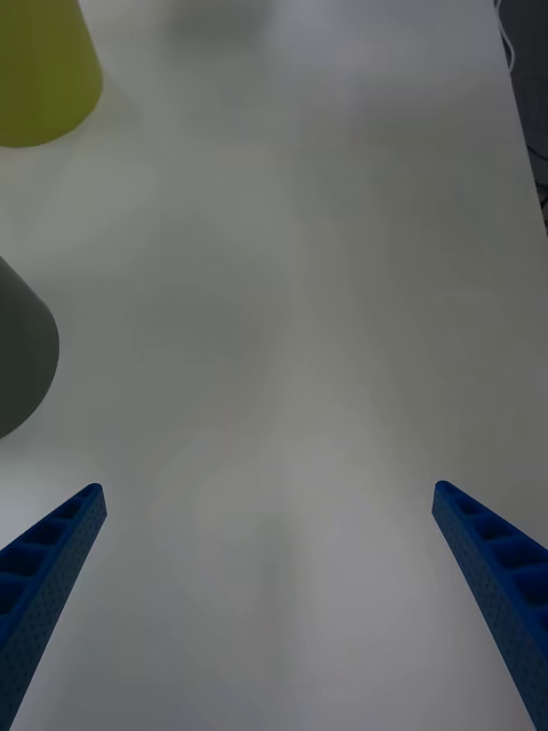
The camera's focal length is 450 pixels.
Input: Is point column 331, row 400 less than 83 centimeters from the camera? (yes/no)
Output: Yes
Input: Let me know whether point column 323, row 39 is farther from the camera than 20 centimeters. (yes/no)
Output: Yes
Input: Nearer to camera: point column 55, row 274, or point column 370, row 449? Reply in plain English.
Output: Checking point column 55, row 274 against point column 370, row 449, the one with less depth is point column 370, row 449.
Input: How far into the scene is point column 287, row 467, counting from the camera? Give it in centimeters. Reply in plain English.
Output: The distance between the lens and point column 287, row 467 is 35.1 centimeters.
